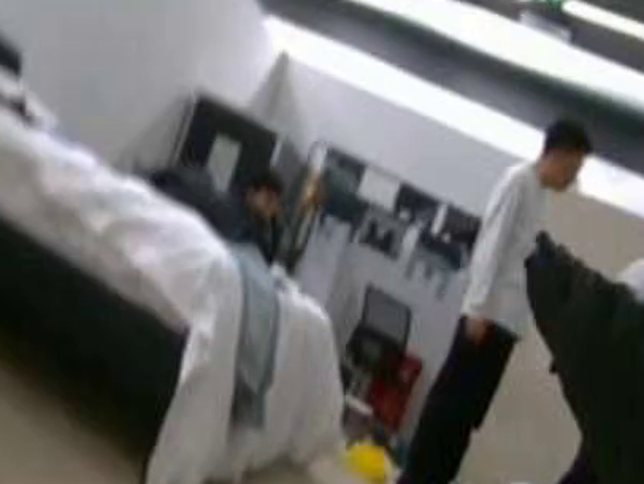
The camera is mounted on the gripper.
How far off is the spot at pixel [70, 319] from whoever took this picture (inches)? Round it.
~84 in.
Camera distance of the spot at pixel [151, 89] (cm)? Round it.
~523 cm.
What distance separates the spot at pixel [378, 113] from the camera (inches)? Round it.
~264 in.
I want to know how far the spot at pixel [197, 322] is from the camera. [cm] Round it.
~201 cm.
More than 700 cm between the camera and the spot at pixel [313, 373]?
No.
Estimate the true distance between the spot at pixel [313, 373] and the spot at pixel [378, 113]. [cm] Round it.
~386 cm.
